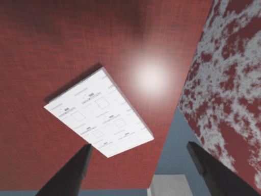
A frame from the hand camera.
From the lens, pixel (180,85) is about 22.8 cm away.
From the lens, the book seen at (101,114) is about 23.7 cm away.
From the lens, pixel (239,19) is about 48.3 cm away.
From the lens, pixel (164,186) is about 188.3 cm away.
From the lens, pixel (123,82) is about 22.0 cm away.
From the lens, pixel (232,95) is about 50.2 cm away.
